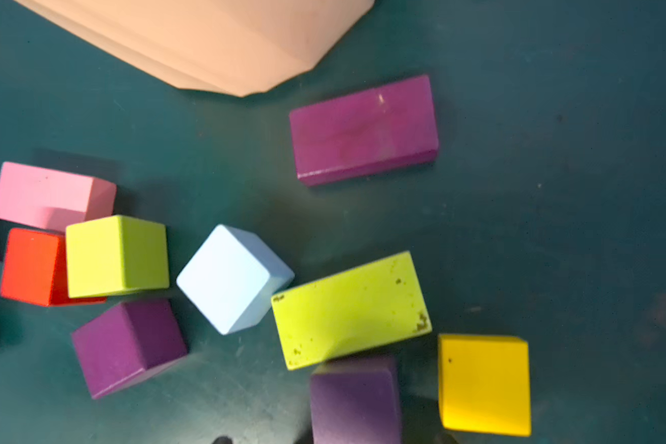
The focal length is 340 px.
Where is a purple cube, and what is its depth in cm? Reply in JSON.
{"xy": [354, 391], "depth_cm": 11.7}
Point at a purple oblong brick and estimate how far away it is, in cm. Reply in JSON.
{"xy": [371, 131], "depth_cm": 13.6}
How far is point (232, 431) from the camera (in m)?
0.16
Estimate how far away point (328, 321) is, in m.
0.14
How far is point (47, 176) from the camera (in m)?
0.17
